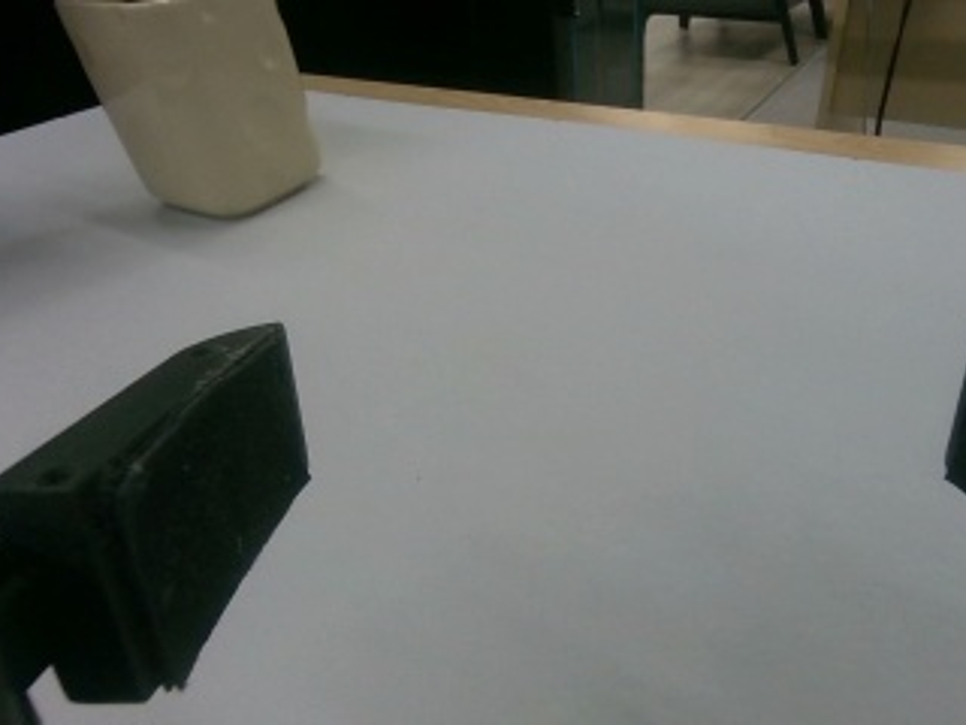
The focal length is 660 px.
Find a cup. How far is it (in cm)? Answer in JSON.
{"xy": [185, 58], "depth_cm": 31.0}
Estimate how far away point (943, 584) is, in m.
0.17
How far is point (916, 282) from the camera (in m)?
0.28
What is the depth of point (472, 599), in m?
0.17
